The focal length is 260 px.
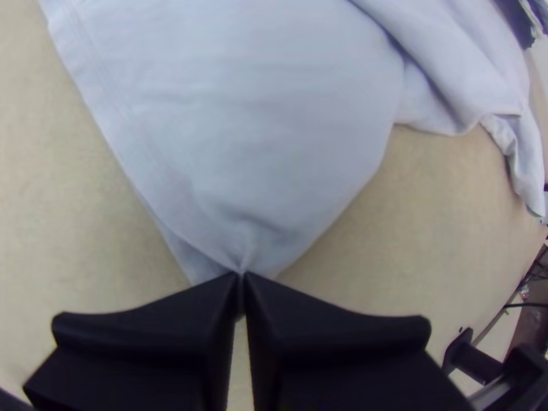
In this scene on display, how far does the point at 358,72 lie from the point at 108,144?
5.49 inches

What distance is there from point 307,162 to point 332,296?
78mm

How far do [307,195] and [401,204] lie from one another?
7.1cm

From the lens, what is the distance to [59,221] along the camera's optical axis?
10.0 cm

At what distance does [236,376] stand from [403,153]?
174 millimetres

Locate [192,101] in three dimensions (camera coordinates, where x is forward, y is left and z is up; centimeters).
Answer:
(11.3, 3.8, 5.0)

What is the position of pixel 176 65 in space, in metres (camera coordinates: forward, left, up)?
(0.109, 0.046, 0.069)

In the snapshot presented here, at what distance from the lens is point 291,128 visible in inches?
4.95

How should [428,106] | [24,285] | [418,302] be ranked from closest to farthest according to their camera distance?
1. [24,285]
2. [428,106]
3. [418,302]

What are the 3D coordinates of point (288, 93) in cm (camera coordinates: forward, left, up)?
(12.3, -0.9, 5.6)

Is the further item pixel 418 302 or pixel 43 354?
pixel 418 302

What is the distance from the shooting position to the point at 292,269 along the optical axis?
0.448 feet

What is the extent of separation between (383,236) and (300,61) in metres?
0.11

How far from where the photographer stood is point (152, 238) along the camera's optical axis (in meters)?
0.12

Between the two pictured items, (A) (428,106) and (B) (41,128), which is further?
(A) (428,106)

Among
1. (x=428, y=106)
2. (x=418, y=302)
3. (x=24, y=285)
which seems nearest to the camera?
(x=24, y=285)

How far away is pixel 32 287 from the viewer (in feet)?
0.31

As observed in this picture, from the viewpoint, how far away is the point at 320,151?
0.428 feet

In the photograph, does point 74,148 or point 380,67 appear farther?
point 380,67

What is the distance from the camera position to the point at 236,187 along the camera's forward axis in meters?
0.12

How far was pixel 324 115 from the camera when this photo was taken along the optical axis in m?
0.13

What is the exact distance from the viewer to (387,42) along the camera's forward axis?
136mm

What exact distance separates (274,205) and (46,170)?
12.1 centimetres
